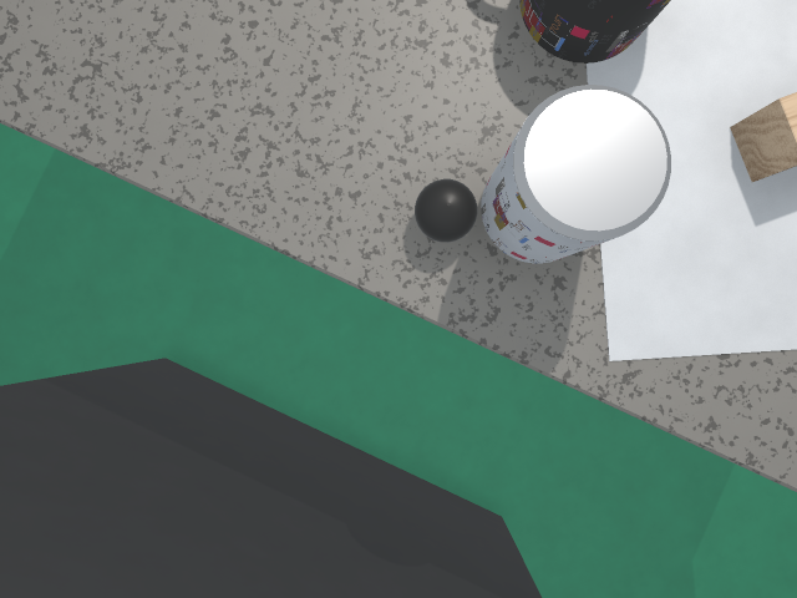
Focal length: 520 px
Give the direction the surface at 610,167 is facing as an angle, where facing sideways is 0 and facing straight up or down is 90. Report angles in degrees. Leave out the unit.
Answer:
90
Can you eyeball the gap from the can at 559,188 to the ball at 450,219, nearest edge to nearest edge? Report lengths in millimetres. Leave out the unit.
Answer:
5
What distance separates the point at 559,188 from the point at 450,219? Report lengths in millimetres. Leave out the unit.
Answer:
85
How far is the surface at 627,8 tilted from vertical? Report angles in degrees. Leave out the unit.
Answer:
1
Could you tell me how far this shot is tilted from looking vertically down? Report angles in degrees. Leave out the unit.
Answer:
2
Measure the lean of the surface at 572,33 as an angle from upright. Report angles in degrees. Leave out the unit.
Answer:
1
